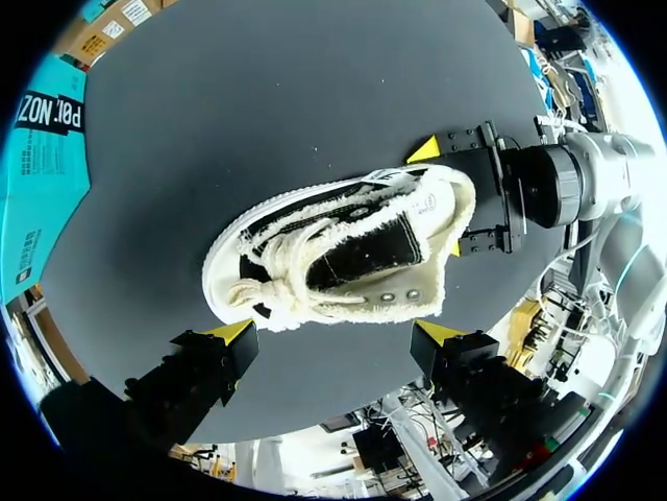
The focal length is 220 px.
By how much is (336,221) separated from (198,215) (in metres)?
0.139

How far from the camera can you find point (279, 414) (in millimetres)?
253

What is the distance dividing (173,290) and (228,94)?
0.206 m

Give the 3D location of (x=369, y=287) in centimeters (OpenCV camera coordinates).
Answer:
(2.3, 2.9, 14.7)

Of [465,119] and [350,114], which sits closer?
[350,114]

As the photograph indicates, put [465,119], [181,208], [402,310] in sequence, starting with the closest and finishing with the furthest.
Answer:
1. [402,310]
2. [181,208]
3. [465,119]

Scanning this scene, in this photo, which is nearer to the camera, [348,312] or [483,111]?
[348,312]

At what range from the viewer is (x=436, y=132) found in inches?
8.15

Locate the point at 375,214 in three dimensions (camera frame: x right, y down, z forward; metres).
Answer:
(0.021, -0.016, 0.112)

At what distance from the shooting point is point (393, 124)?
0.644 feet

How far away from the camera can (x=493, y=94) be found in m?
0.212

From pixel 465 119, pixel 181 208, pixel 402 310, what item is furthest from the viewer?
pixel 465 119

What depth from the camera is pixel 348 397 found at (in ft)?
0.880

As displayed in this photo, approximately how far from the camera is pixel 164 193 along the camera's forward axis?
0.163 m

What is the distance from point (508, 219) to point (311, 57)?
25.3 centimetres

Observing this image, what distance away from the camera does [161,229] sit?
169 millimetres

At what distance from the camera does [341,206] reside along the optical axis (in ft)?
0.471

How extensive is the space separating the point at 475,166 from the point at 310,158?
206 millimetres

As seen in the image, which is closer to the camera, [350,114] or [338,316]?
[338,316]

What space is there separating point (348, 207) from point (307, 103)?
11.8cm

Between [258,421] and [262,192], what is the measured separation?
335mm

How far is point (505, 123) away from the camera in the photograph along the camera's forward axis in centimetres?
22.7

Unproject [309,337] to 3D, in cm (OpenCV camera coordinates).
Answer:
(-3.0, 10.3, 22.9)
